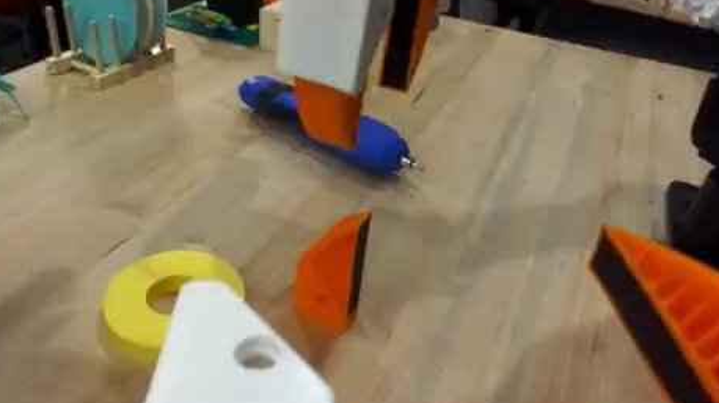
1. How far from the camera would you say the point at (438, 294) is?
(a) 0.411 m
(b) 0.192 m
a
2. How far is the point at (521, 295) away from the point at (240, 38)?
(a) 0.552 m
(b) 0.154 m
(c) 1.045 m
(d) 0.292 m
a
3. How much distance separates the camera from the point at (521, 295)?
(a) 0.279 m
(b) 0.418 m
b
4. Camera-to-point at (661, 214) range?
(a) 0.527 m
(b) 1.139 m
a
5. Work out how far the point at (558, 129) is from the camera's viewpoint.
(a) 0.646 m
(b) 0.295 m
a
